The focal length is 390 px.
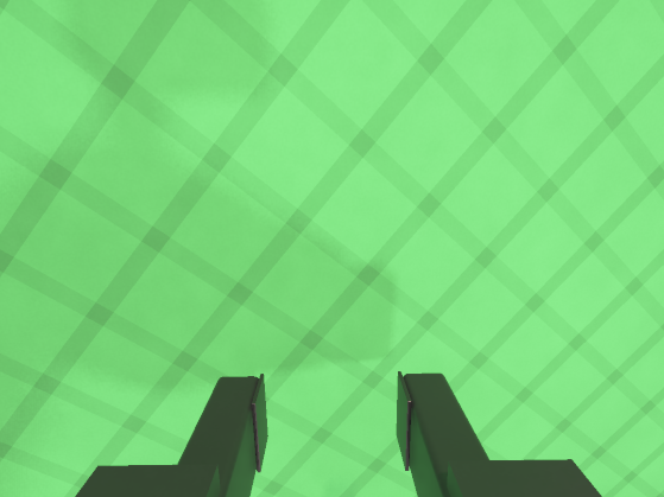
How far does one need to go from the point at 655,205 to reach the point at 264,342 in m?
0.153

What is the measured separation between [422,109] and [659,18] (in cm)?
8.1

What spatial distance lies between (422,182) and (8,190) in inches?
4.74

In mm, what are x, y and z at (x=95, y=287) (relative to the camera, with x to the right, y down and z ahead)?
(-73, 12, 119)

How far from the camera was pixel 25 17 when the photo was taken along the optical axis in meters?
0.096

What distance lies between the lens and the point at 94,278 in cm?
11.8

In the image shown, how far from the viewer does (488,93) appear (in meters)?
0.125

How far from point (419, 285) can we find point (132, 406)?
0.109 meters

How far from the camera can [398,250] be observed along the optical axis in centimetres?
13.5

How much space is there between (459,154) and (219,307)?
0.093 metres

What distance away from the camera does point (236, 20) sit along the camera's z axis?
105 mm

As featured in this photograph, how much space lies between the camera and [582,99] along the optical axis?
131mm

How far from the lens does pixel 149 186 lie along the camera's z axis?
113 millimetres

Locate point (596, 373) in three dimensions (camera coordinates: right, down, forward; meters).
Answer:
(0.115, 0.054, 0.172)

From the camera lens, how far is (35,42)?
0.320ft

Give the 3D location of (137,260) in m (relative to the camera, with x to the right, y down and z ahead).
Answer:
(-0.060, 0.004, 0.119)

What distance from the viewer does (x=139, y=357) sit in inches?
5.07
